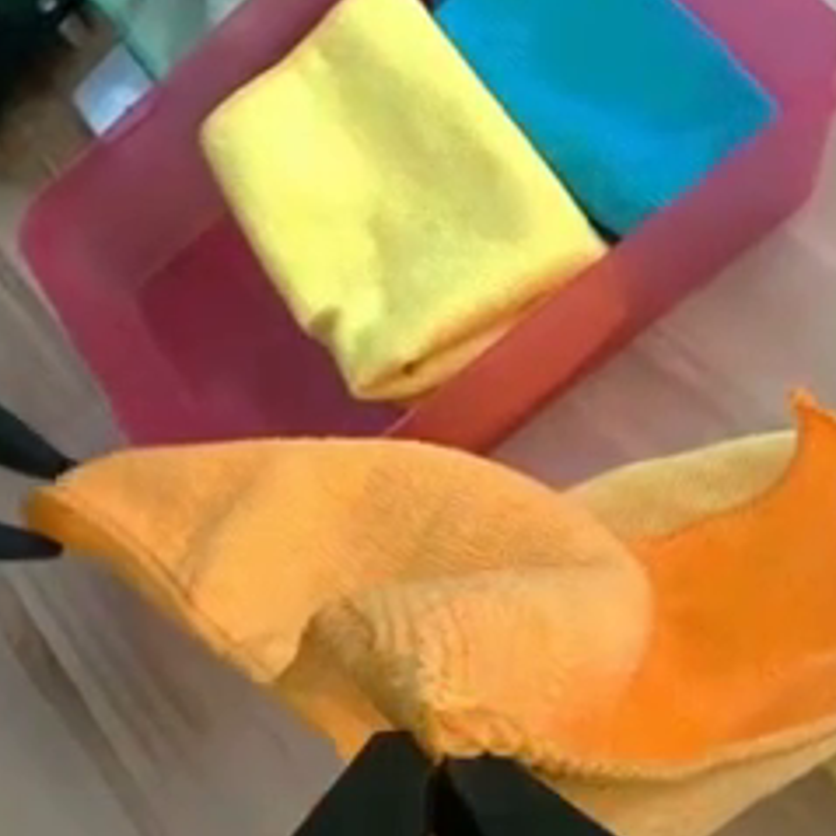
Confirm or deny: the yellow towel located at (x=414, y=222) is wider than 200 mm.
no

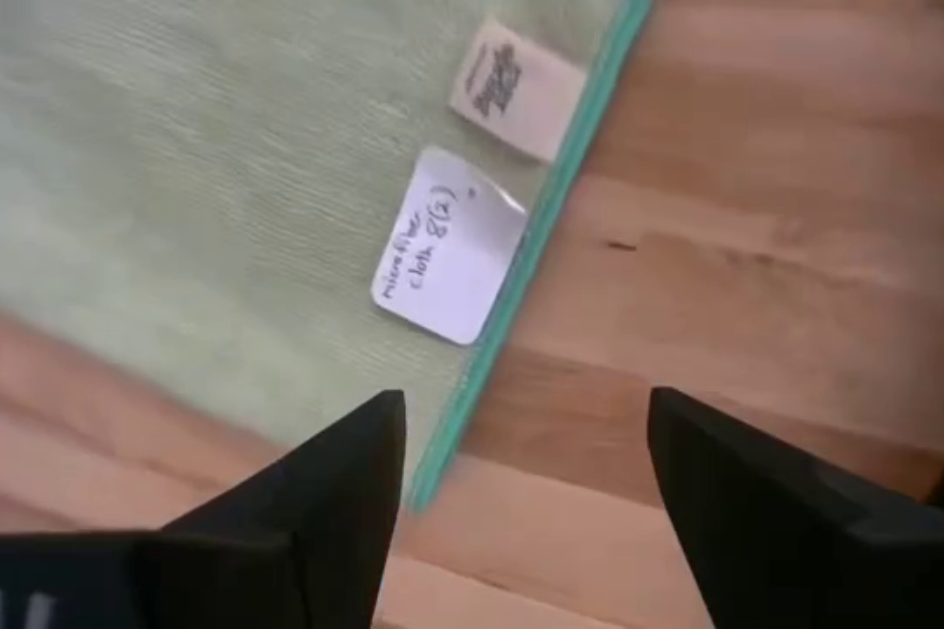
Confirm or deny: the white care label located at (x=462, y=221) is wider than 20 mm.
yes

